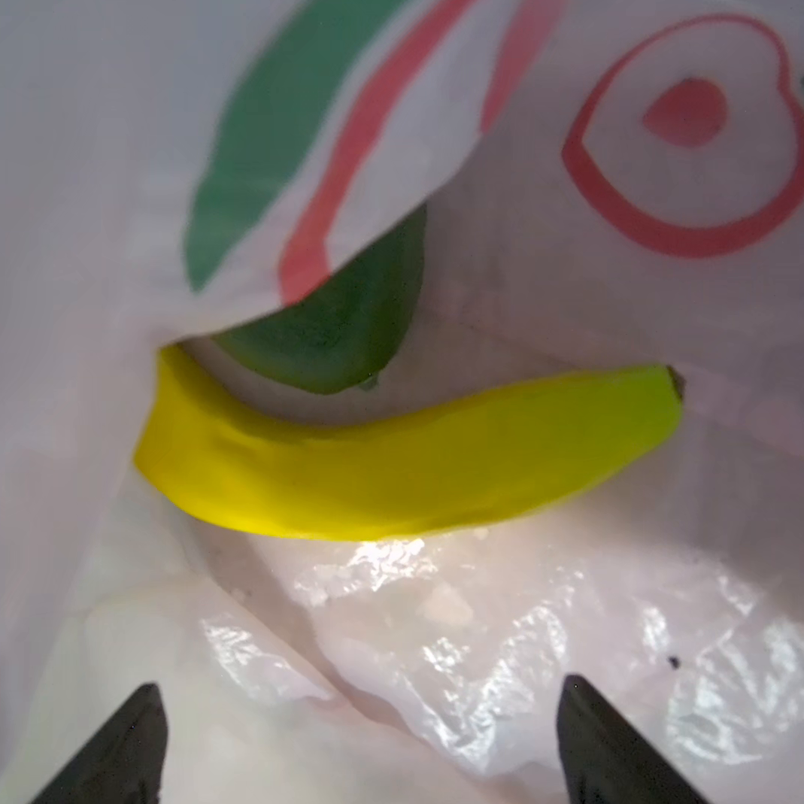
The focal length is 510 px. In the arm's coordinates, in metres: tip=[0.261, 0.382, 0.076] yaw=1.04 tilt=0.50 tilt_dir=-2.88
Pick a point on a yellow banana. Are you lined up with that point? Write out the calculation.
Yellow banana: at (401, 459)
Going straight down, the gripper lands at: (421, 565)
Error right in the picture ≈ -0.005 m
Error up in the picture ≈ 0.032 m
Picture right, in the arm's axes = (cos(yaw), sin(yaw)) = (cos(1.04), sin(1.04)) = (0.506, 0.862)
Picture up, in the arm's axes = (-sin(yaw), cos(yaw)) = (-0.862, 0.506)
Move = error right × picture right + error up × picture up = -0.005 × (0.506, 0.862) + 0.032 × (-0.862, 0.506) = (-0.030, 0.012) m
New position = tip + move = (0.261, 0.382) + (-0.030, 0.012) = (0.231, 0.394) m
Distance to move = √((-0.030)² + 0.012²) = 0.032 m
Lined up (within 0.02 m)? 0.032 ≥ 0.02, so no
